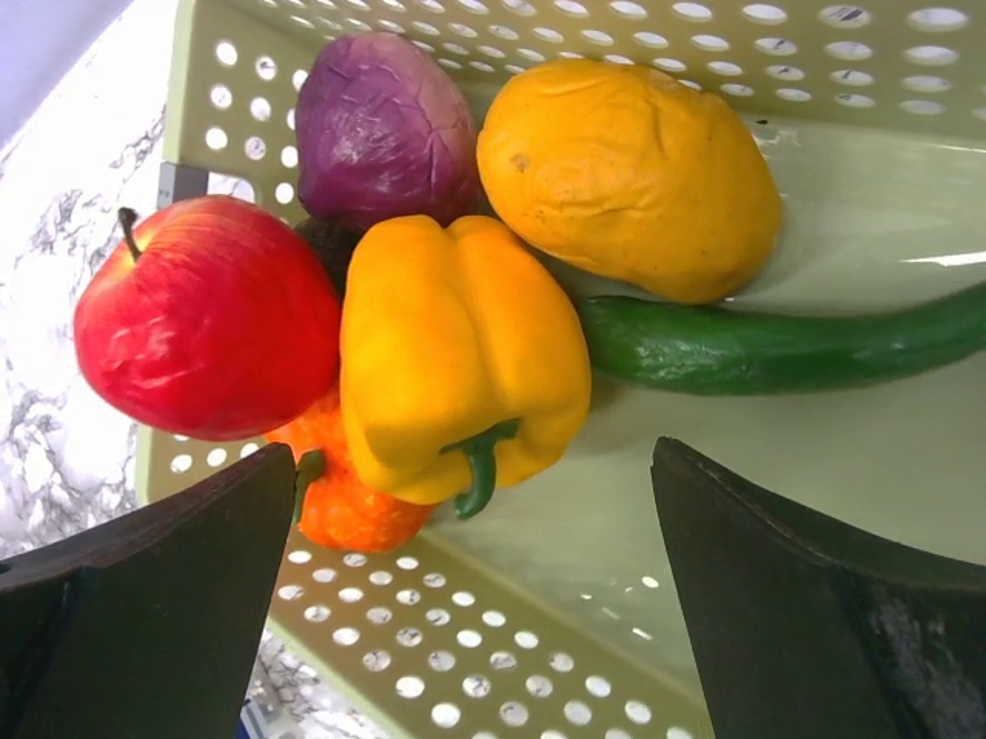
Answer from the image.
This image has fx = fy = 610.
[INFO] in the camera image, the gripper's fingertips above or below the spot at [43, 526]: above
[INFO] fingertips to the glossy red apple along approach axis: 1.4 inches
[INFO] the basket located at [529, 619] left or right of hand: right
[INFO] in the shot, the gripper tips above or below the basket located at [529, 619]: above
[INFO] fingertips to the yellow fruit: 3.0 inches
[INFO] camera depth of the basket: 9.1 inches
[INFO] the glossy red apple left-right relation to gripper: left
